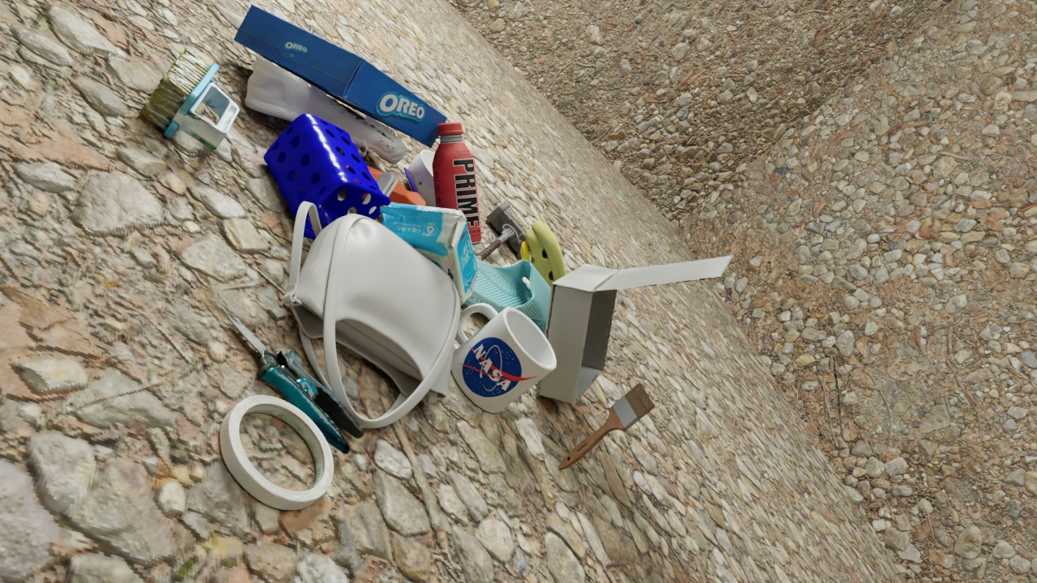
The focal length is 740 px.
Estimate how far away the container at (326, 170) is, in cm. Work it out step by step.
Edge pixels: (303, 114), (370, 218)
Physical size across the view ≈ 13.9 cm
Apparent size = sqrt((370 - 303)^2 + (218 - 114)^2) = 124 px
Depth = focal length * physical size / apparent size = 740 * 13.9 / 124 = 83.0 cm
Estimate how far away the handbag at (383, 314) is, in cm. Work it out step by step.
Edge pixels: (368, 217), (368, 428)
Physical size across the view ≈ 20.7 cm
Apparent size = 428 - 217 = 211 px
Depth = focal length * physical size / apparent size = 740 * 20.7 / 211 = 72.6 cm
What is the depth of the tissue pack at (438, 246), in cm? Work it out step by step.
Edge pixels: (381, 208), (471, 294)
Physical size across the view ≈ 14.4 cm
Apparent size = sqrt((471 - 381)^2 + (294 - 208)^2) = 124 px
Depth = focal length * physical size / apparent size = 740 * 14.4 / 124 = 85.9 cm
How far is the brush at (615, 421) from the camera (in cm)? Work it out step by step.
Edge pixels: (558, 468), (648, 394)
Physical size across the view ≈ 14.1 cm
Apparent size = sqrt((648 - 558)^2 + (468 - 394)^2) = 117 px
Depth = focal length * physical size / apparent size = 740 * 14.1 / 117 = 89.2 cm
